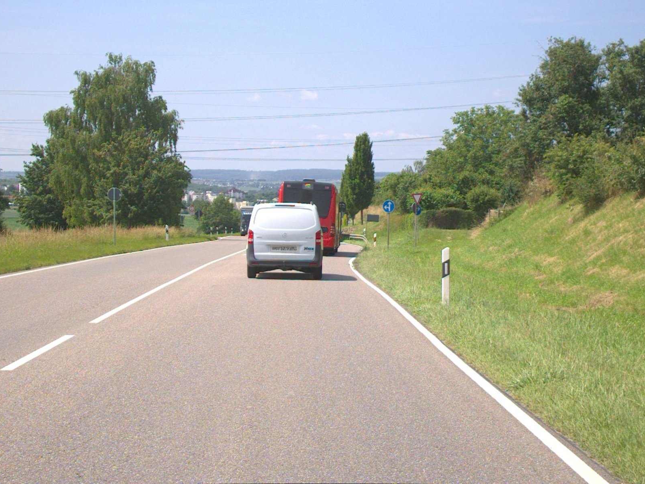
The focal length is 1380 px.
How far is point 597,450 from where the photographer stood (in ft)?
29.0

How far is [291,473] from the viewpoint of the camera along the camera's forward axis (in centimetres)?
822

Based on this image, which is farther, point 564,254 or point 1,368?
point 564,254

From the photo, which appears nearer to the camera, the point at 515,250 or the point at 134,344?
the point at 134,344

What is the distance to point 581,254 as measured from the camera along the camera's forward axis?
34654 millimetres

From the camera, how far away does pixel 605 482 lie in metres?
7.97

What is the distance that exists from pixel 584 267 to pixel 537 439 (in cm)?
2367

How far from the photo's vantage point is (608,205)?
39.8 meters

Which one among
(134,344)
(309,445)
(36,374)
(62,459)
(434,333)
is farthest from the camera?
(434,333)

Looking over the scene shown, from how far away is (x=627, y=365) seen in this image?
12.8 m

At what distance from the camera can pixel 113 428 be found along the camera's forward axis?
9780 mm

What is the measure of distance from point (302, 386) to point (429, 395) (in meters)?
1.21

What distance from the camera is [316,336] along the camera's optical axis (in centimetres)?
1748

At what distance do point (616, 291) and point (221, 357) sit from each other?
1430cm

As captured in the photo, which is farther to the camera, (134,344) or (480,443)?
(134,344)

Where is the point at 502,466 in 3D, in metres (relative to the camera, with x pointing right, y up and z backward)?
(1.09, -1.36, -8.40)

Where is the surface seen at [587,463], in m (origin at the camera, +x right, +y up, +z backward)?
(1.65, -1.37, -8.61)

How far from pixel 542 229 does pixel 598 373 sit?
3383 cm

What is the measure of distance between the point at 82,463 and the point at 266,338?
28.7 ft

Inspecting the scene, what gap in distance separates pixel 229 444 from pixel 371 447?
0.96 metres

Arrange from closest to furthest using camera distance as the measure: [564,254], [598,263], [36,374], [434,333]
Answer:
[36,374] < [434,333] < [598,263] < [564,254]

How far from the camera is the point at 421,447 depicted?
9.10 meters

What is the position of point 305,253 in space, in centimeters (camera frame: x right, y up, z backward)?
(-41, -27, -3289)
